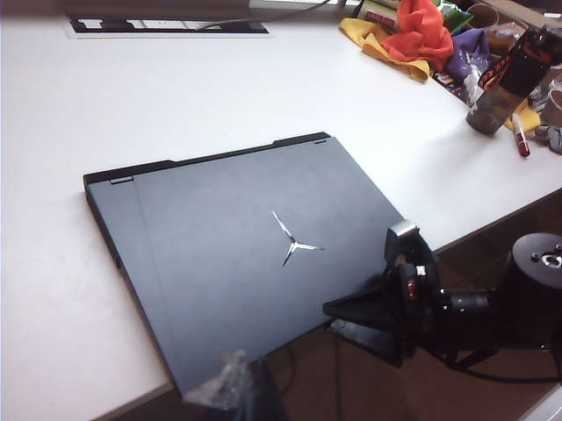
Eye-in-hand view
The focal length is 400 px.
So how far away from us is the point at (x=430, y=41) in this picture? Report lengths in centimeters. I'd say 95.7 centimeters.
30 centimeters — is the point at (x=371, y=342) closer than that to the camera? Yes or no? No
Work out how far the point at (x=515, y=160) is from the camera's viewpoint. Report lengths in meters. Its depth is about 0.819 meters.
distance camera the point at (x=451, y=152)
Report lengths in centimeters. The point at (x=451, y=152) sits about 75.9 centimeters away.
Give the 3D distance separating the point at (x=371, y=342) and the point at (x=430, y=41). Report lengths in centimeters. Best guess: 81.3 centimeters.
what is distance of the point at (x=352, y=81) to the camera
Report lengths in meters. Estimated at 0.823 meters.
